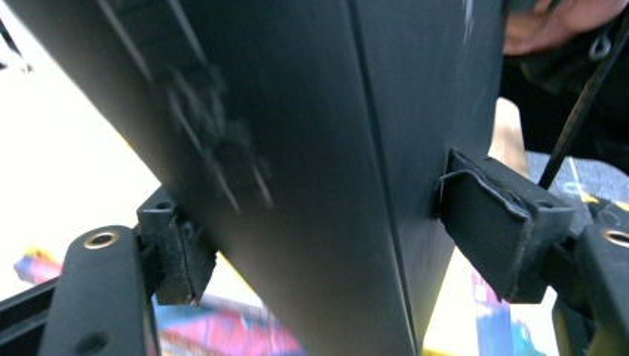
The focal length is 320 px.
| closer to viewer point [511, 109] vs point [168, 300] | Point [168, 300]. |
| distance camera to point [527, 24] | 19cm. |
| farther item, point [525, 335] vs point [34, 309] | Point [525, 335]. |
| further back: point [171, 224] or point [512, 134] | Point [512, 134]. |
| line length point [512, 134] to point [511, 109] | 6cm. |
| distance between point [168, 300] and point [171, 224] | 2cm. |
